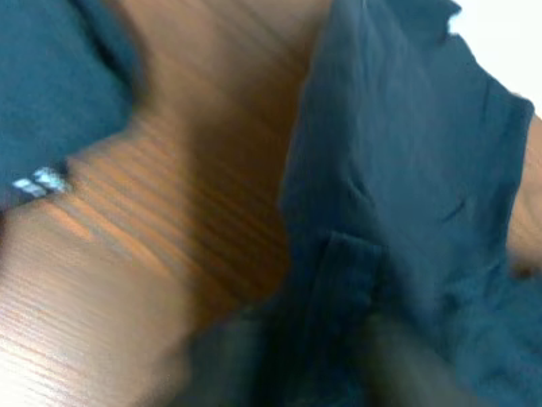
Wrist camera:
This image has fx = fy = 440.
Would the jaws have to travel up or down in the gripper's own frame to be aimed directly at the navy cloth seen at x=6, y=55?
Up
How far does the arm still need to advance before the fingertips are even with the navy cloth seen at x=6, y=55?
0.145 m
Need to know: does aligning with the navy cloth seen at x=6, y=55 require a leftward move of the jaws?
Yes
